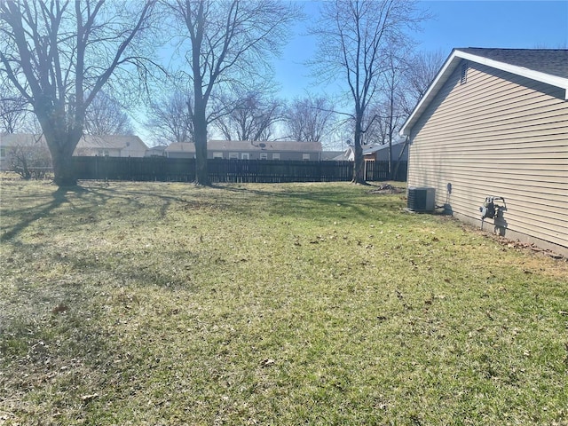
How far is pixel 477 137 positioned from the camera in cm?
836

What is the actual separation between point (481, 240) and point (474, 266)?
2.12 metres

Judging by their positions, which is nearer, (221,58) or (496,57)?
(496,57)

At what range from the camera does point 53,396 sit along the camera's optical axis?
2230 mm

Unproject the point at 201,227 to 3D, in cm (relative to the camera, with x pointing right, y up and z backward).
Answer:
(-189, -33, -776)

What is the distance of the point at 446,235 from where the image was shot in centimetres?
716

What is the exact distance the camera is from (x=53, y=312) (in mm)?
3387

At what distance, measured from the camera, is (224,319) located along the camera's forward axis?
10.9 feet

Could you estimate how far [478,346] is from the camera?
2.84 metres

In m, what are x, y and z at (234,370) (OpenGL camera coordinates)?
(-0.37, -1.17, -2.53)

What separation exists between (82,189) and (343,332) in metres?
15.9

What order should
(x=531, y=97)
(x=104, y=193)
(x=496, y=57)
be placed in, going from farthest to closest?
(x=104, y=193) > (x=496, y=57) > (x=531, y=97)

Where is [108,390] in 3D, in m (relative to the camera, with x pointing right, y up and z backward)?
(-1.19, -1.20, -2.30)

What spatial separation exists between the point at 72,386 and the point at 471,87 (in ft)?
32.3

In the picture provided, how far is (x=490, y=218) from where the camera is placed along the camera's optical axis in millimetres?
7727

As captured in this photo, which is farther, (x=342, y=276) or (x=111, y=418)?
(x=342, y=276)

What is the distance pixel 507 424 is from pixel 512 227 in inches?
236

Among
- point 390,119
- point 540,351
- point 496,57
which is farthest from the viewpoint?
point 390,119

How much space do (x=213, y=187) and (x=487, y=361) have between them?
17142 mm

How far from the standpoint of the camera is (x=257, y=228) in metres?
7.73

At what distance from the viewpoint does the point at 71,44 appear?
17.0 meters

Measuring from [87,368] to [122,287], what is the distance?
1707 mm

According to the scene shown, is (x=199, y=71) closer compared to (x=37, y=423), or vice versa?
(x=37, y=423)
